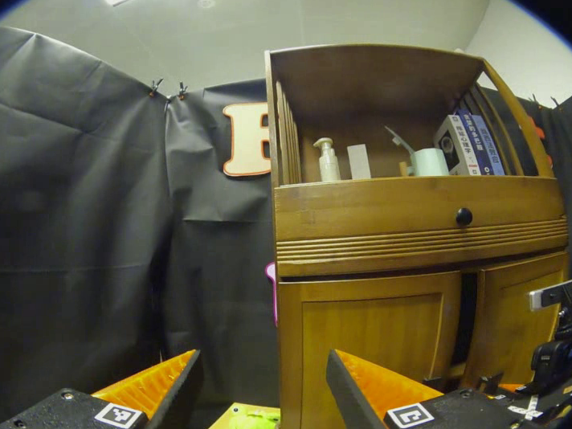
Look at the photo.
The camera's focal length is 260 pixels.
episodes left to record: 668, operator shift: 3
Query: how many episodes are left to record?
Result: 668 episodes
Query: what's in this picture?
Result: A wooden cabinet with a few items on its open top shelf, in front of black sheeting, with orange-and-black gripper fingers at the bottom of the view.
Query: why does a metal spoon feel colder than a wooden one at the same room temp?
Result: Metal conducts heat away from your hand faster than wood does.
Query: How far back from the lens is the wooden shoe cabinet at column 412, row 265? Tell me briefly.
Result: Depth: 0.306 m.
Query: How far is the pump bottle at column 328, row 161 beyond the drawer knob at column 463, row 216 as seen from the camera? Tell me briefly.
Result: About 0.312 m further away.
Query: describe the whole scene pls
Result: A brown wooden cabinet with a drawer and doors stands against hanging black sheeting, with a pump bottle, a white block, a pale green cup and some books in its open top section. A cream letter-shaped cutout with an orange edge hangs to the left of it. Orange-and-black gripper fingers with printed square markers poke in from the bottom.
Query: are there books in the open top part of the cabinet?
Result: Yes, on the right side.
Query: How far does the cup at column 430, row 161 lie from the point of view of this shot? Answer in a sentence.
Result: That's 0.487 m.
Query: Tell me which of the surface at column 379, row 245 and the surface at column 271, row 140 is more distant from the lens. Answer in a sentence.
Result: It would be the surface at column 271, row 140.
